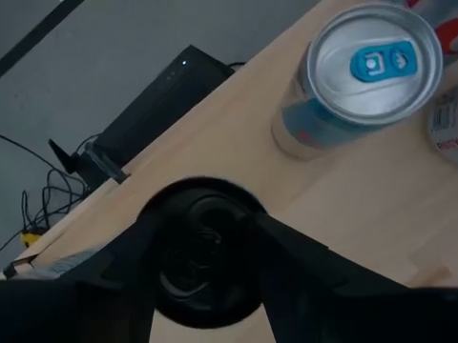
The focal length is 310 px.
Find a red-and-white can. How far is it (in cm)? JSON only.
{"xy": [456, 17], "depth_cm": 15.2}
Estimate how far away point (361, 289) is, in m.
0.057
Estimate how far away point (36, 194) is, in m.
1.320
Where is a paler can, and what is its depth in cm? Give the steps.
Position in the image: (367, 79)
Opposite edges: (327, 24), (374, 131)
Span in the image = sqrt((374 - 327)^2 + (131 - 24)^2) = 117 px
Physical span ≈ 5.0 cm
Depth = focal length * physical span / span in the image = 310 * 5.0 / 117 = 13.2 cm
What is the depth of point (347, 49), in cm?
12.9
